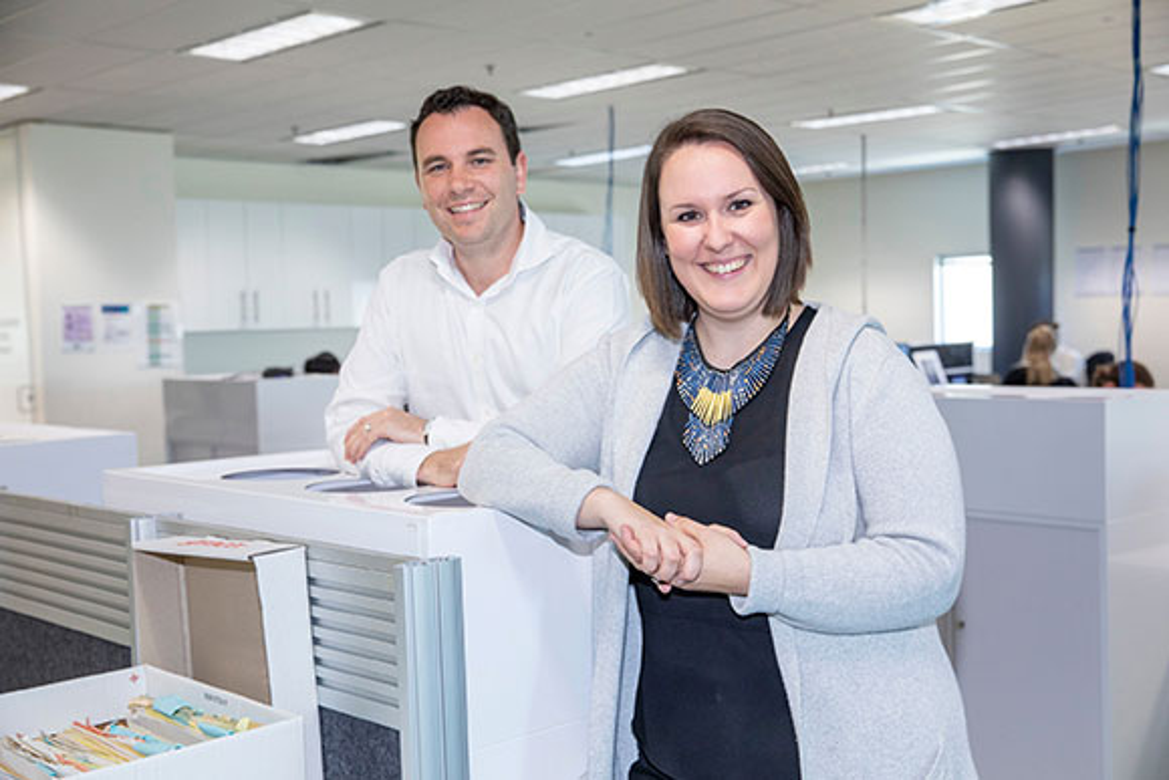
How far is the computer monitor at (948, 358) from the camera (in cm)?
719.1
